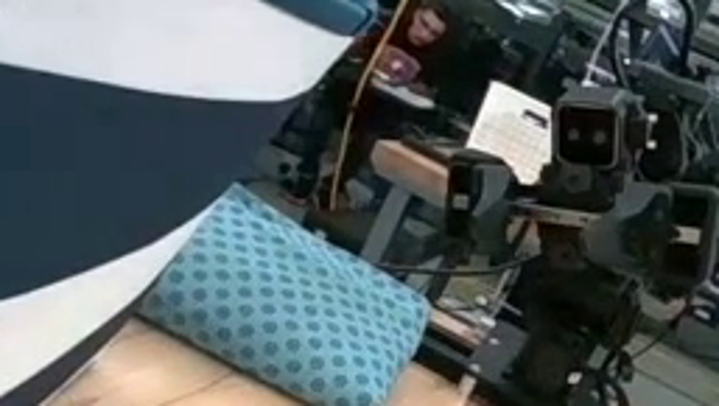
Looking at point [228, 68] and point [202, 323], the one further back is point [202, 323].
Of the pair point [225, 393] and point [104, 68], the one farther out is point [225, 393].
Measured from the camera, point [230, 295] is 616 millimetres away.
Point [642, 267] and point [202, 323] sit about 290 millimetres from each other.
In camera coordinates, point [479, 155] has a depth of 651 millimetres.
